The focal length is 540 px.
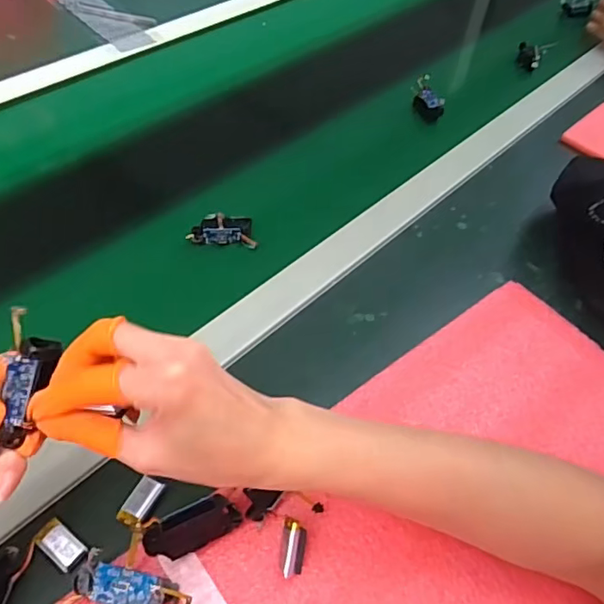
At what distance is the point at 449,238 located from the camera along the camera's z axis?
54.2 cm

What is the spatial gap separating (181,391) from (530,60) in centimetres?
74.3

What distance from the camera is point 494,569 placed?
0.334 m

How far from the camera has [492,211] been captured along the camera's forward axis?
22.11 inches

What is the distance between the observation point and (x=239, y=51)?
0.707 meters

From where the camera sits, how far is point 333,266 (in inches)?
19.52

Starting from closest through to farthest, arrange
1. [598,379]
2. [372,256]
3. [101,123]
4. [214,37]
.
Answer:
[598,379], [372,256], [101,123], [214,37]

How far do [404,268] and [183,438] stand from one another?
1.012 feet

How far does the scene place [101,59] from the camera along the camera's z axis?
0.697 meters

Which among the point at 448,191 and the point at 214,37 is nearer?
the point at 448,191

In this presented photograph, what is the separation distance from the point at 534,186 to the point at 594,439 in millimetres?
299

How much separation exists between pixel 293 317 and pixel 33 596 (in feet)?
0.857

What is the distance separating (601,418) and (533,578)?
0.135 m

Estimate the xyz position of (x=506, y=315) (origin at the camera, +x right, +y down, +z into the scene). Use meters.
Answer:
(0.173, 0.011, 0.460)

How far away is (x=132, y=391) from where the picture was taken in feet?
0.808

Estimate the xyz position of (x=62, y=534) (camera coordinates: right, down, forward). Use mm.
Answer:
(-145, 141, 329)

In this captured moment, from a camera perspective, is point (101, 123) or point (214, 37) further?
point (214, 37)

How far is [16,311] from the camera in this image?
0.271 m

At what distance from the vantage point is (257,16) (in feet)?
2.625

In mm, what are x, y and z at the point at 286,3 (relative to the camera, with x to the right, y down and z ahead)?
(-23, -461, 838)

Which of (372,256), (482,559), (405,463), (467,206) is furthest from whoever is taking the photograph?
(467,206)

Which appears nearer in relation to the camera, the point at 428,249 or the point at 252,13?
the point at 428,249

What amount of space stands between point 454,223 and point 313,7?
0.506 m
